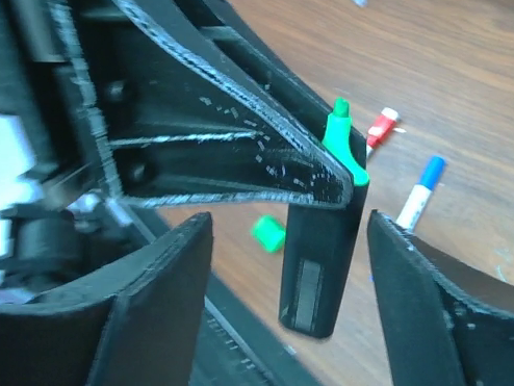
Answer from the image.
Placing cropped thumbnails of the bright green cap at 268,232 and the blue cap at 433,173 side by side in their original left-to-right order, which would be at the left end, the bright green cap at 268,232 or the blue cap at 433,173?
the bright green cap
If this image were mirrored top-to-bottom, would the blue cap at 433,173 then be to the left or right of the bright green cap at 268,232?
right
